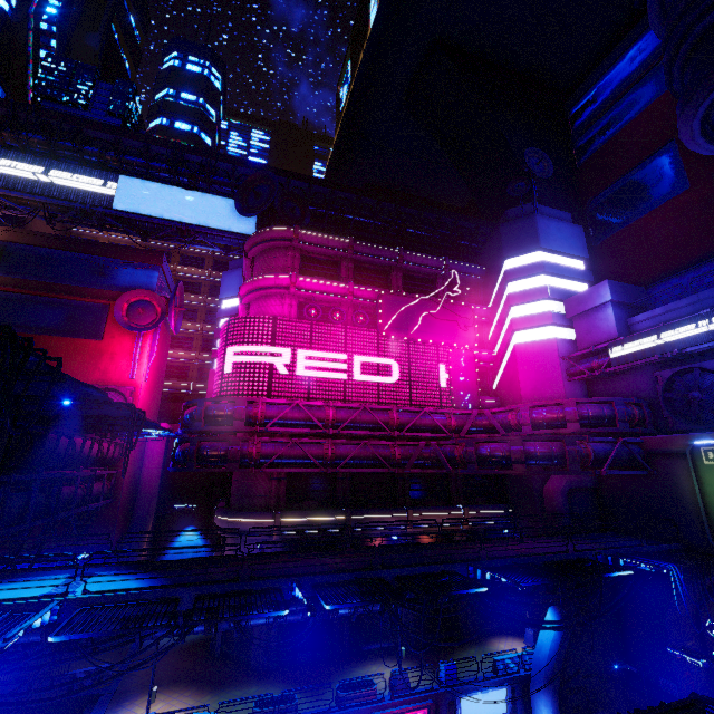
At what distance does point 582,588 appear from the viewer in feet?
63.8

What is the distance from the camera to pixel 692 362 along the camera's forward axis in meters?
23.3

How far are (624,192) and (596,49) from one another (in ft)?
83.8

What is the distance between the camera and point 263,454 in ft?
76.4

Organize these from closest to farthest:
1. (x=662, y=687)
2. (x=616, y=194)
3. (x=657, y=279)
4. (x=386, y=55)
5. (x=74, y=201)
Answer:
(x=662, y=687)
(x=657, y=279)
(x=74, y=201)
(x=616, y=194)
(x=386, y=55)

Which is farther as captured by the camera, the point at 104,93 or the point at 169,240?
the point at 104,93

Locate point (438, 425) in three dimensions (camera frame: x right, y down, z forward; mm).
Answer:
(6438, 5387, 28031)

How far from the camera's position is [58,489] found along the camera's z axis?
19.4 m

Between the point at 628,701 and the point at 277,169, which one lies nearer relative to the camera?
the point at 628,701

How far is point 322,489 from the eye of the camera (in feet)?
89.9

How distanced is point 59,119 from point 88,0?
2725 inches

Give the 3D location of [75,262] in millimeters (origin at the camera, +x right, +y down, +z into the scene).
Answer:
(-26187, -8764, 33188)

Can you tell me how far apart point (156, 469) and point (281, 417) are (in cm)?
1552

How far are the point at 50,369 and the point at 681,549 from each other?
29.8m

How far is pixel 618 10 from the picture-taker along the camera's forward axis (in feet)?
137

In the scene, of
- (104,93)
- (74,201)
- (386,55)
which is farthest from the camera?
(104,93)

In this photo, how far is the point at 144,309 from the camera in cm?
3241

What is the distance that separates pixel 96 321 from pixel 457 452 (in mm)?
32892

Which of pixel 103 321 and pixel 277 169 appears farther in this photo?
pixel 277 169

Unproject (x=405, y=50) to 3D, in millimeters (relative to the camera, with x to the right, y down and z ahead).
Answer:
(6283, -39647, 46219)

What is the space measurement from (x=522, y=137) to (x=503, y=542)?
46.6 metres

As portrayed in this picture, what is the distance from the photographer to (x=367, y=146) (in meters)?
60.0

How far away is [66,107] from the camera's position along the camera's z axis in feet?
200
